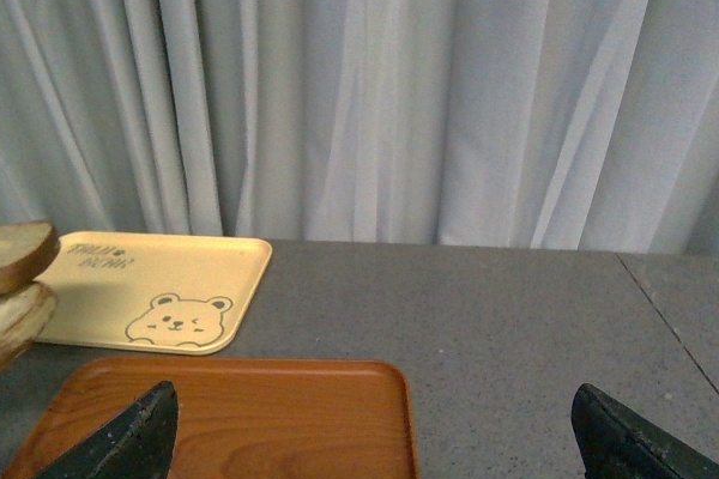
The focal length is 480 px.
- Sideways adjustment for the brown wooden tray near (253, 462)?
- Left 2.8 in.
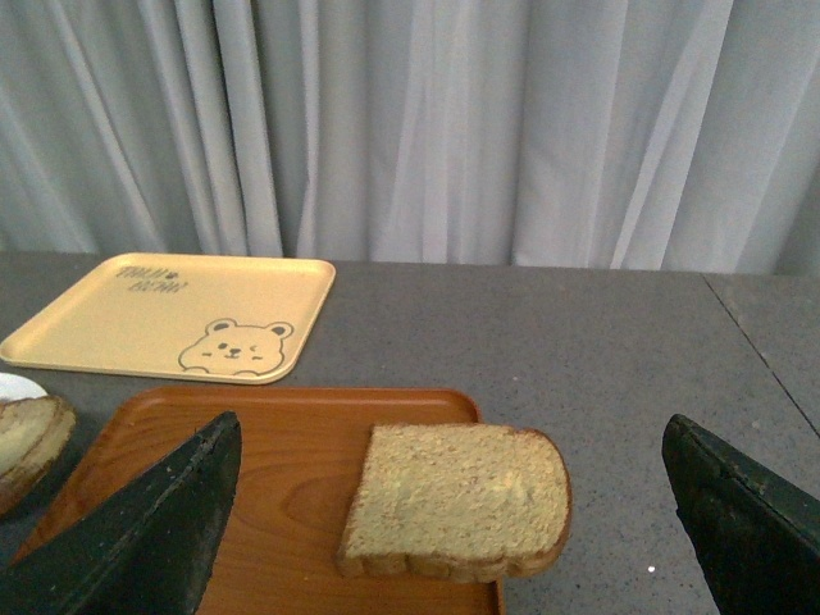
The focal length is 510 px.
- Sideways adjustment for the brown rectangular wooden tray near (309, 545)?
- Left 3.0 in.
